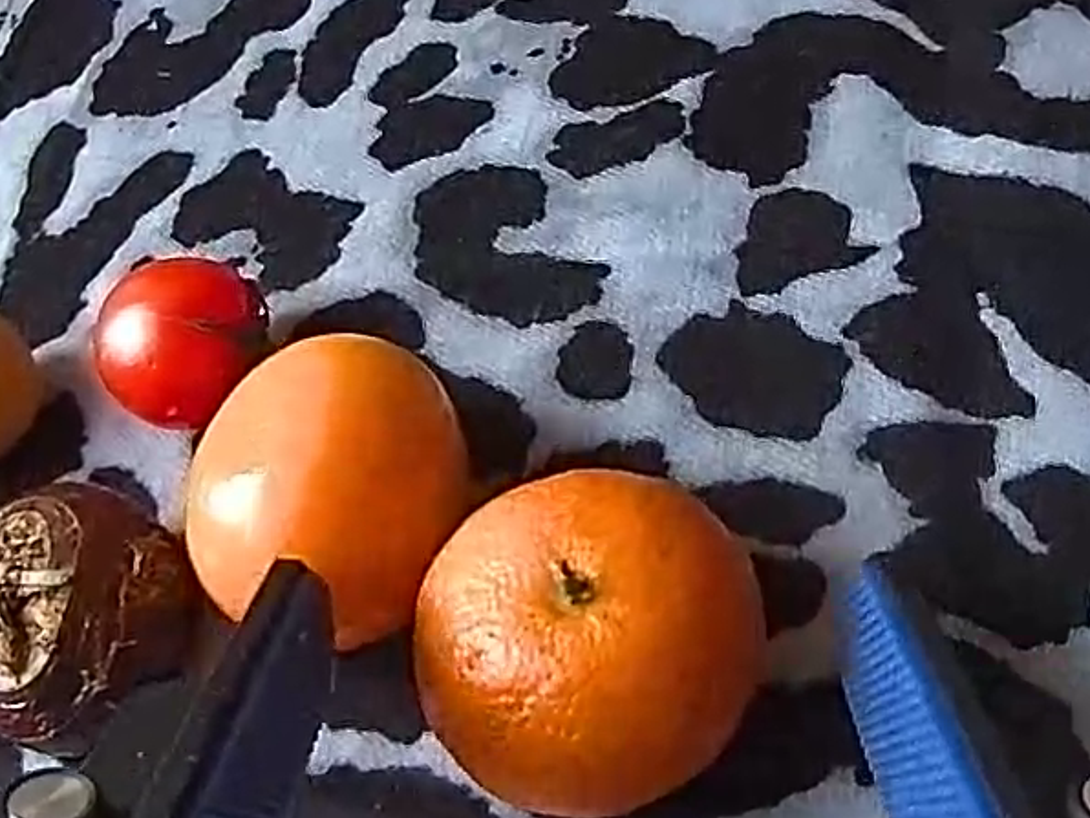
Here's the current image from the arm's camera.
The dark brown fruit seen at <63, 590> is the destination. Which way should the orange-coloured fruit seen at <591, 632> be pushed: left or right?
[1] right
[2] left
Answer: [2]
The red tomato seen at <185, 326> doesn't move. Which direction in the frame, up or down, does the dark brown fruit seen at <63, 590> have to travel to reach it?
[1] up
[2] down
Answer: [1]
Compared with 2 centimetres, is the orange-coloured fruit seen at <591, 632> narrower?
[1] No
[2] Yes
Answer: [1]
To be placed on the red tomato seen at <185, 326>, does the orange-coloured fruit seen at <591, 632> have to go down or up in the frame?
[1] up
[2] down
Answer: [1]
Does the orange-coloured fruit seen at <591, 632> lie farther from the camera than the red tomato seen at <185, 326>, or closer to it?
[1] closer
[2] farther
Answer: [1]
